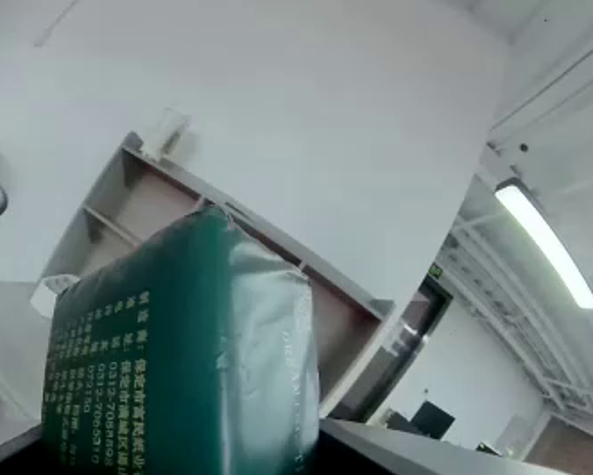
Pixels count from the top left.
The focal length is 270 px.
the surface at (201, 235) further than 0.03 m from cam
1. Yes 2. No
1.
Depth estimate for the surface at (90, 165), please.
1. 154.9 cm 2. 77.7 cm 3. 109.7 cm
2.
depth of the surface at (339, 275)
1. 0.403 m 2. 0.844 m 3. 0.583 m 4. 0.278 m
2.
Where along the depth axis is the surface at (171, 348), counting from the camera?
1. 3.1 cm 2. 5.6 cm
2.
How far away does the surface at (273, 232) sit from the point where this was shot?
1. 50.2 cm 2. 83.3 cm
2.
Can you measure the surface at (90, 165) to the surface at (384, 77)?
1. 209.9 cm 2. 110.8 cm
2.
